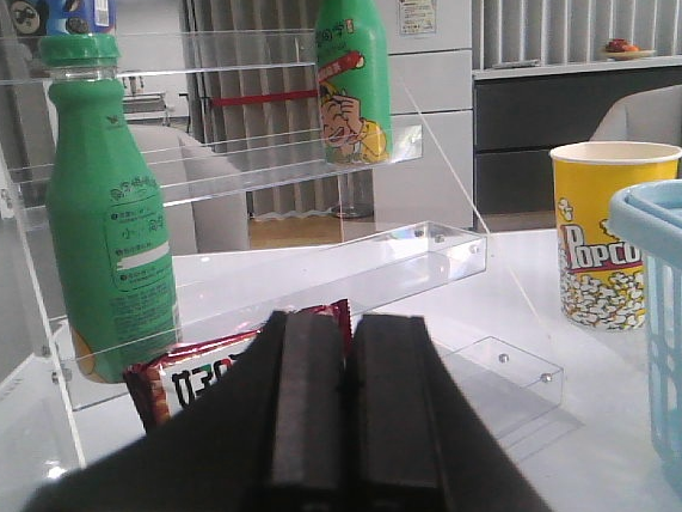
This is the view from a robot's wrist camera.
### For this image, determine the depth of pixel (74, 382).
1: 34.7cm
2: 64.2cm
1

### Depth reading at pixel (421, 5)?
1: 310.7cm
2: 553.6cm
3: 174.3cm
1

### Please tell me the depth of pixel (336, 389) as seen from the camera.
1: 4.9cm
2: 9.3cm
2

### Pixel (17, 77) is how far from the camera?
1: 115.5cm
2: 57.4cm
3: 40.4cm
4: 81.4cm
3

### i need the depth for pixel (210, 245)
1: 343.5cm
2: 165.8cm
2

